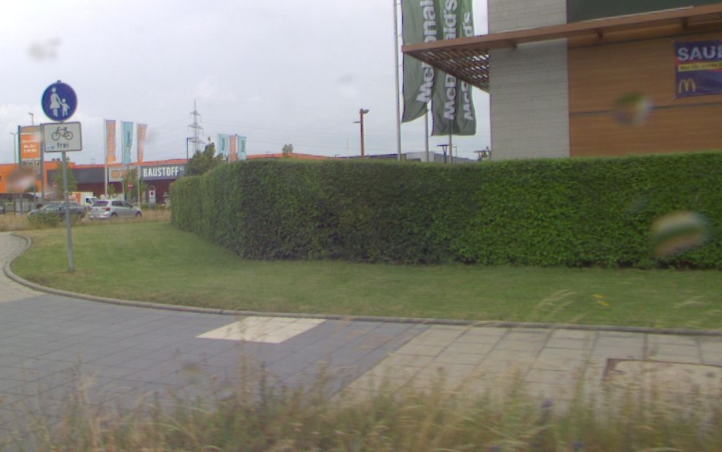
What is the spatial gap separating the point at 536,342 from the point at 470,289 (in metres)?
2.65

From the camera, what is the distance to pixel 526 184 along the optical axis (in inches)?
427

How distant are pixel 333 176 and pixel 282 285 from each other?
9.52 ft

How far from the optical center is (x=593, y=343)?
253 inches

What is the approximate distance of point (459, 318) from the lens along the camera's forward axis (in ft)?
24.4

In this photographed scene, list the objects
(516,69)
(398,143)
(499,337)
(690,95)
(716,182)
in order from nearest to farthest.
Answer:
1. (499,337)
2. (716,182)
3. (690,95)
4. (516,69)
5. (398,143)

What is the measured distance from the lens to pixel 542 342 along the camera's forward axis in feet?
21.3

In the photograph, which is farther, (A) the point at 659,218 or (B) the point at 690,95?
(B) the point at 690,95

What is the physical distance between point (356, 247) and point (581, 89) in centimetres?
688

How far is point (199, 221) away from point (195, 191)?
917 millimetres

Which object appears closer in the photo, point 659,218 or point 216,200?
point 659,218

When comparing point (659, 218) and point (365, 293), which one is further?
point (659, 218)

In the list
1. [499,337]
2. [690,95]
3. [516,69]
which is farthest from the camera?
[516,69]

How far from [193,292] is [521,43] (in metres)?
10.1

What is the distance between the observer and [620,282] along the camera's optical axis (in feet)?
31.2

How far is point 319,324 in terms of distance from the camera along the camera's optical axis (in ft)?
24.5

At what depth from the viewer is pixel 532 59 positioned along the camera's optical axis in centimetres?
1664

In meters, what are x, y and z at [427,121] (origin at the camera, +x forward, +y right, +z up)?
(28.47, 2.36, 3.70)

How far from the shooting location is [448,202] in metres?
11.3

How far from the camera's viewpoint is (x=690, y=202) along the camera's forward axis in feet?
33.4

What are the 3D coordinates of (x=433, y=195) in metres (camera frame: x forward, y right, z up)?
(11.42, 1.02, 0.44)

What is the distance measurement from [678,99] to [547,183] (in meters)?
6.40

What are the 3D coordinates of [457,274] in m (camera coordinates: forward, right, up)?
(10.56, 1.25, -0.63)
